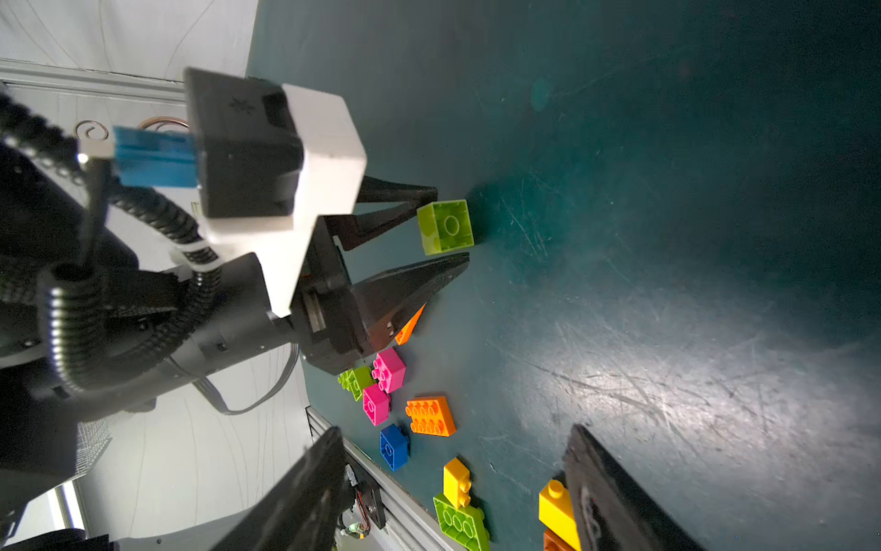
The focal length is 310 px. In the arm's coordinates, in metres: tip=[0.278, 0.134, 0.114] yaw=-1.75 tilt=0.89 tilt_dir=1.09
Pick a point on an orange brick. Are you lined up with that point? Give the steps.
Orange brick: pixel (429, 410)
Spot straight below the gripper: (607, 340)
Offset right in the picture ≈ -0.146 m
Offset up in the picture ≈ -0.117 m
Picture right, in the arm's axes = (cos(yaw), sin(yaw)) = (cos(-1.75), sin(-1.75)) = (-0.178, -0.984)
Picture up, in the arm's axes = (-sin(yaw), cos(yaw)) = (0.984, -0.178)
Move = offset right × picture right + offset up × picture up = -0.146 × (-0.178, -0.984) + (-0.117) × (0.984, -0.178) = (-0.089, 0.164) m
New position = tip + move = (0.278, 0.134) + (-0.089, 0.164) = (0.189, 0.298) m
Length of the move = √((-0.089)² + 0.164²) = 0.187 m
Lined up (within 0.02 m)? 0.187 ≥ 0.02, so no
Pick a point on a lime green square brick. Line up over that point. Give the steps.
Lime green square brick: pixel (356, 379)
Spot straight below the gripper: (607, 340)
Offset right in the picture ≈ -0.295 m
Offset up in the picture ≈ -0.155 m
Picture right, in the arm's axes = (cos(yaw), sin(yaw)) = (cos(-1.75), sin(-1.75)) = (-0.178, -0.984)
Picture up, in the arm's axes = (-sin(yaw), cos(yaw)) = (0.984, -0.178)
Move = offset right × picture right + offset up × picture up = -0.295 × (-0.178, -0.984) + (-0.155) × (0.984, -0.178) = (-0.100, 0.318) m
New position = tip + move = (0.278, 0.134) + (-0.100, 0.318) = (0.178, 0.452) m
Length of the move = √((-0.100)² + 0.318²) = 0.333 m
Lined up before moving (within 0.02 m)? 0.333 ≥ 0.02, so no
